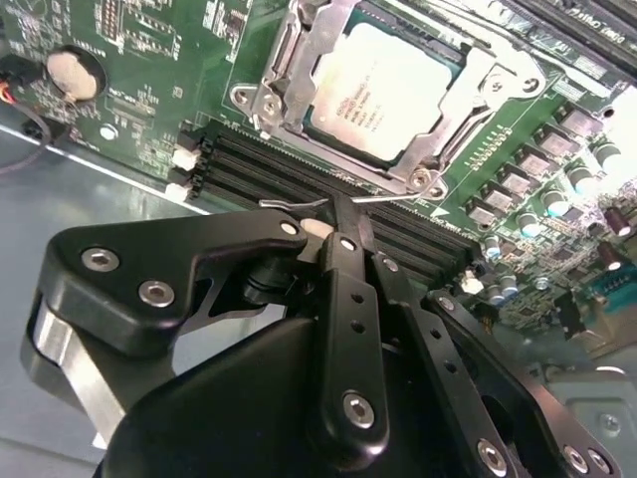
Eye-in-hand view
1. From the camera's point of view, is the spot at [76, 134] or the spot at [174, 230] farther away?
the spot at [76, 134]
2. Give the depth of the cpu at [383, 84] relative to the camera.
14.3 centimeters
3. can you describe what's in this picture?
a black robotic gripper is holding a thin metal lever next to a processor in its socket on a green motherboard, which sits in a grey metal case.
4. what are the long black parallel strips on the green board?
memory slots
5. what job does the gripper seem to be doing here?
working the cpu socket's lever
